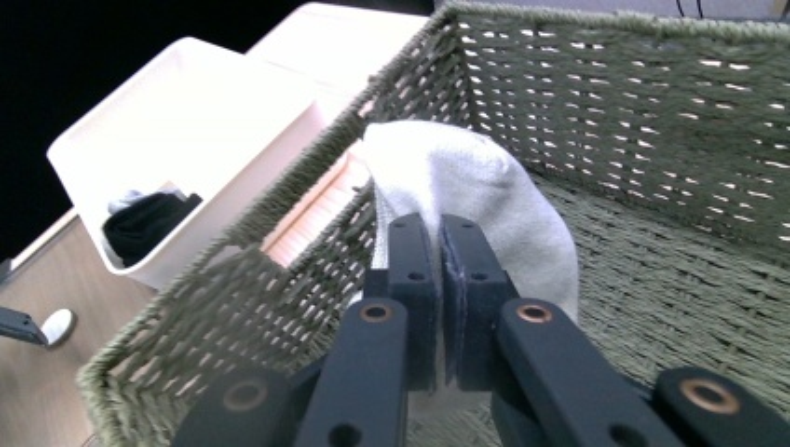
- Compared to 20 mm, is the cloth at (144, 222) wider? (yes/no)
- Yes.
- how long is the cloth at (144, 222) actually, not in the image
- 54 mm.
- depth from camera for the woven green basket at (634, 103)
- 198 mm.
